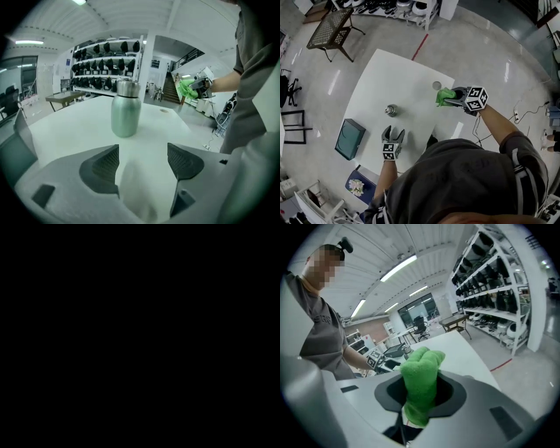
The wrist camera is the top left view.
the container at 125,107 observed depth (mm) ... 139
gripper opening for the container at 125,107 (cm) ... 7.0
